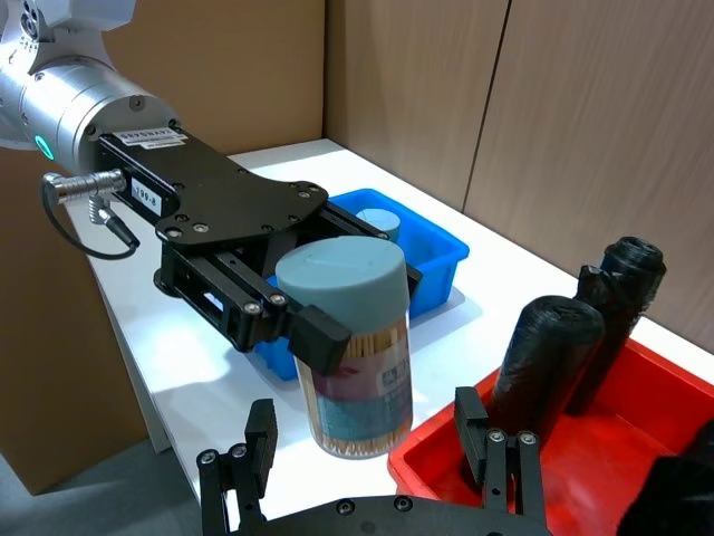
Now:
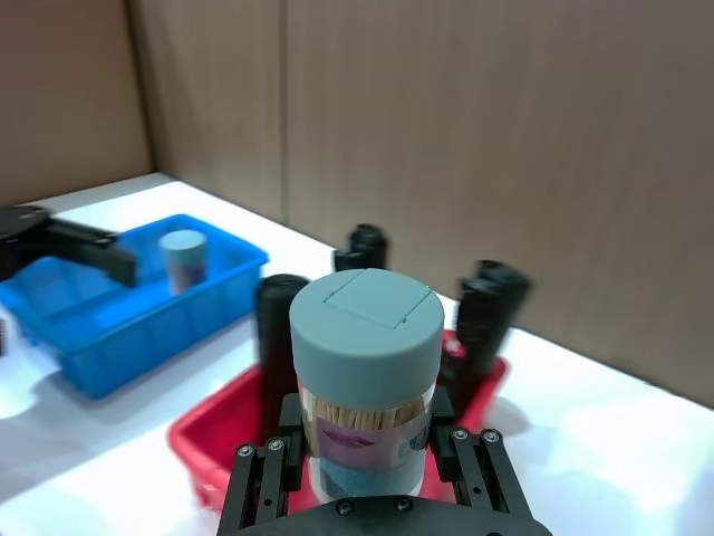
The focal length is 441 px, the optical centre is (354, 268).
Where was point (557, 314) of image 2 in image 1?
out of view
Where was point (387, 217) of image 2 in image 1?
[604, 221]
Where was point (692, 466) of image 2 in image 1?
out of view
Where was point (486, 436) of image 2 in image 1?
on the gripper
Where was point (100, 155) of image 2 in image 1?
[281, 118]
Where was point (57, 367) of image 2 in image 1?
hidden
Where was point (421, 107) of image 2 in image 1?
[695, 90]
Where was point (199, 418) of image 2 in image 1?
[419, 442]
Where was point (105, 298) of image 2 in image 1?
hidden
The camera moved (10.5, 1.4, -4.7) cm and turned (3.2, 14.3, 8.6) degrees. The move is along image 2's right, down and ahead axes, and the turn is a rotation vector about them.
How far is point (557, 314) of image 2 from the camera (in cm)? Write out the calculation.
In image 1: out of view, so can't triangulate
Depth by eye ~ 53.6 cm
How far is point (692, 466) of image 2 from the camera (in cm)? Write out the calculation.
In image 1: out of view, so can't triangulate
Depth by eye ~ 39.1 cm
